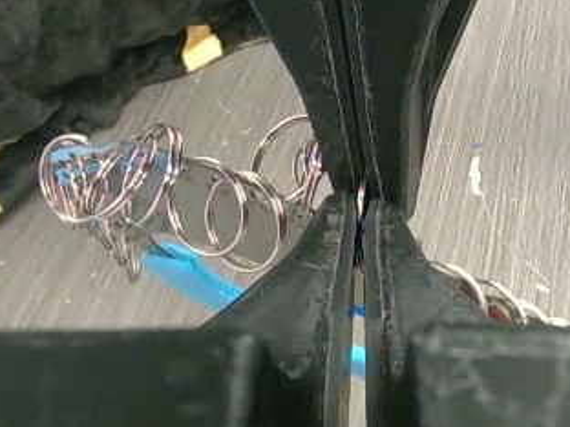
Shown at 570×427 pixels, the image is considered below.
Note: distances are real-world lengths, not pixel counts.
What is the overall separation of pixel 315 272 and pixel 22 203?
45.4cm

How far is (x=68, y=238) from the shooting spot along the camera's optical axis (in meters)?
0.499

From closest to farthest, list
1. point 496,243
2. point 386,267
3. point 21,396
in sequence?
point 21,396
point 386,267
point 496,243

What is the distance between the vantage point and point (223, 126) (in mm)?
533

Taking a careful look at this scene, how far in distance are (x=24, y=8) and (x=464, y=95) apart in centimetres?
30.4

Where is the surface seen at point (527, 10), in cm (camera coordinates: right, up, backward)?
(20.0, 16.8, -56.2)

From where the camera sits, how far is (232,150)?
0.520 meters

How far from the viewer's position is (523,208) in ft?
1.517

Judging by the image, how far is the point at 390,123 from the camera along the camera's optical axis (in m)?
0.128

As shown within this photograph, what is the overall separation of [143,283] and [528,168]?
266mm

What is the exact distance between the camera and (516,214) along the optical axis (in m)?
0.461

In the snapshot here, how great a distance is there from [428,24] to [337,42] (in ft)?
0.056

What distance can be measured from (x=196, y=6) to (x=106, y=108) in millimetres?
100

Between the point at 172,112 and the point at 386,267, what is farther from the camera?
the point at 172,112

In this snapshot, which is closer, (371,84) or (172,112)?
(371,84)

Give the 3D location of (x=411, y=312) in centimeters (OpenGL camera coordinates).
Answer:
(1.5, -1.2, -8.7)

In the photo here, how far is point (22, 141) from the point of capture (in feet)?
1.653

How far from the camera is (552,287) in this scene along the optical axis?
16.91 inches

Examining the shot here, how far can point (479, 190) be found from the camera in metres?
0.474

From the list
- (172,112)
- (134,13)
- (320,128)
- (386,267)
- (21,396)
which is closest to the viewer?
(21,396)

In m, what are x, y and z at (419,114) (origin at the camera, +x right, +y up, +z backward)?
(0.027, 0.020, -0.142)

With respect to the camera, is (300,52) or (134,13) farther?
(134,13)

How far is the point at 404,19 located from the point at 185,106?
45.5 centimetres
